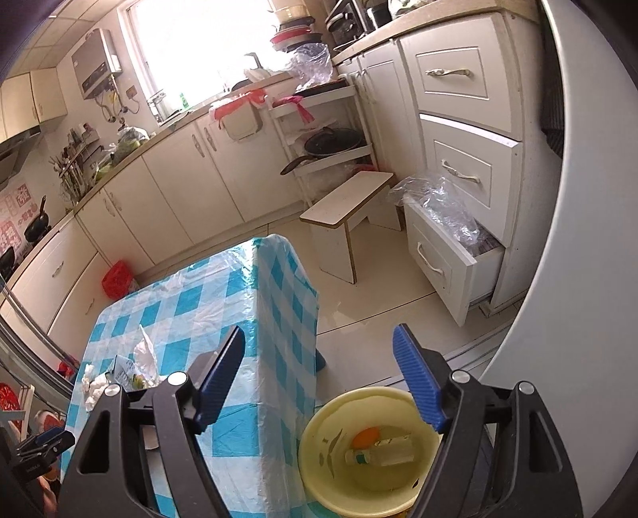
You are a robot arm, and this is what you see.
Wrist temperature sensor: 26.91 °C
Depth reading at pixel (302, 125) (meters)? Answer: 1.008
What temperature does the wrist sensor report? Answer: 26.91 °C
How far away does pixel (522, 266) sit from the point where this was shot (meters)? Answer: 0.427
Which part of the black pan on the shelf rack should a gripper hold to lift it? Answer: Its long handle
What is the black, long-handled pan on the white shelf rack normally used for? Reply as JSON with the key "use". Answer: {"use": "frying food"}
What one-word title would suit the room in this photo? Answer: Kitchen
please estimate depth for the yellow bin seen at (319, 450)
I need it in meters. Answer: 0.340
